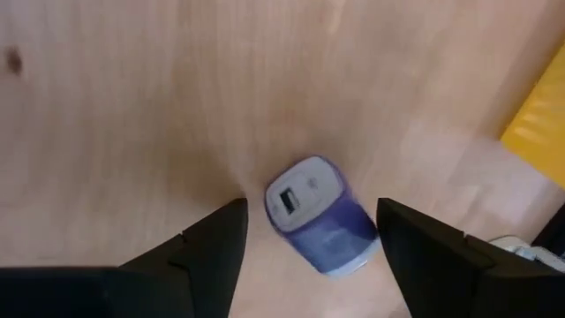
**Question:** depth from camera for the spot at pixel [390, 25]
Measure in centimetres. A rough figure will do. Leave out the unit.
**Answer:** 10

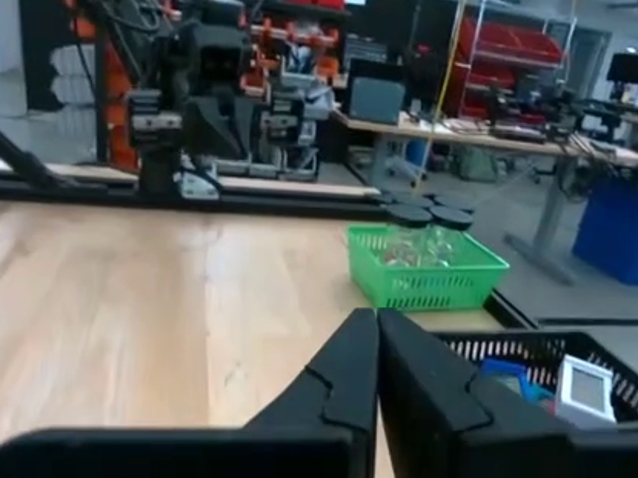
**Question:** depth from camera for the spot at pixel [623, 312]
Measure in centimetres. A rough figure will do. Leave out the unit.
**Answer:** 255

